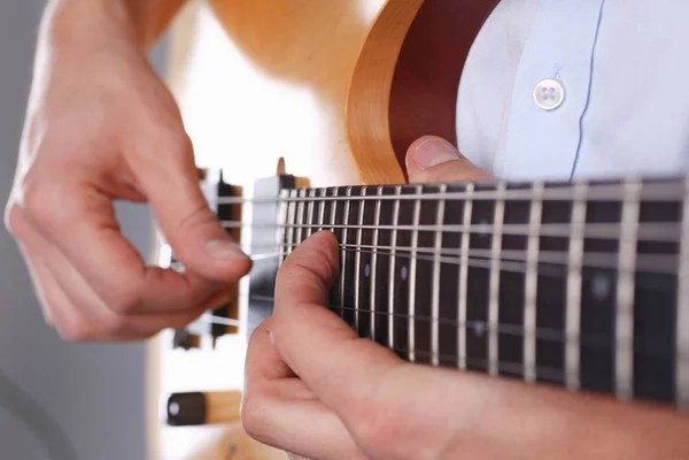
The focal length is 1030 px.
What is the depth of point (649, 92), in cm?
34.7
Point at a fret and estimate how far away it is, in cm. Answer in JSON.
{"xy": [682, 314], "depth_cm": 23.7}
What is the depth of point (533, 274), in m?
0.27
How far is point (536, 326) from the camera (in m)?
0.27
